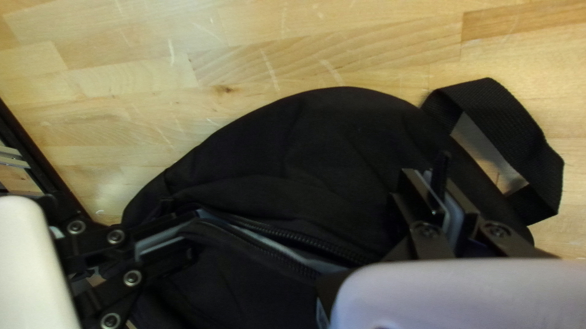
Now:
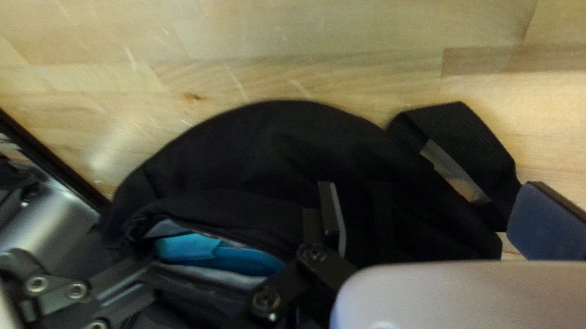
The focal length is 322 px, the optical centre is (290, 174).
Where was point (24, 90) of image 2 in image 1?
[53, 99]
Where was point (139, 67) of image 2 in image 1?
[177, 61]
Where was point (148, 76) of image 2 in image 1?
[184, 69]
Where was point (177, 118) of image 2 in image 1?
[203, 117]
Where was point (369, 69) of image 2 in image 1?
[395, 41]
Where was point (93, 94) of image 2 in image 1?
[123, 97]
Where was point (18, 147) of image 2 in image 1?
[28, 166]
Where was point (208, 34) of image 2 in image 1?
[251, 18]
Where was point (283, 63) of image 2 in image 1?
[316, 42]
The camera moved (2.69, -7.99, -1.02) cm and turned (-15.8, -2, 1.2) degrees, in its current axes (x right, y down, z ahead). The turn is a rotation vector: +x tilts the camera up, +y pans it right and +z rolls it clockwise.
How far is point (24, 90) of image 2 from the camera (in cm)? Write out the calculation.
Same point in image 1: (53, 99)
Lens distortion: small
With the camera's turn undone = (53, 99) rotated by (15.8, 2, -1.2) degrees = (43, 5)
Shift in y = 5 − 90 = -85 px
Pixels from centre = 5 − 174 = -169 px
Depth = (focal length × move down − pixels from centre × move ahead) ÷ shift = (322 × (-7.99) − (-169) × (-1.02)) ÷ (-85) = (-2572.78 − 172.38) ÷ (-85) = -2745.16 ÷ (-85) = 32.3 cm
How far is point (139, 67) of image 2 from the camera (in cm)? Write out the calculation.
Same point in image 1: (177, 61)
Lens distortion: small
With the camera's turn undone = (177, 61) rotated by (15.8, 2, -1.2) degrees = (170, -47)
Shift in y = -47 − 67 = -114 px
Pixels from centre = -47 − 174 = -221 px
Depth = (focal length × move down − pixels from centre × move ahead) ÷ shift = (322 × (-7.99) − (-221) × (-1.02)) ÷ (-114) = (-2572.78 − 225.42) ÷ (-114) = -2798.2 ÷ (-114) = 24.5 cm
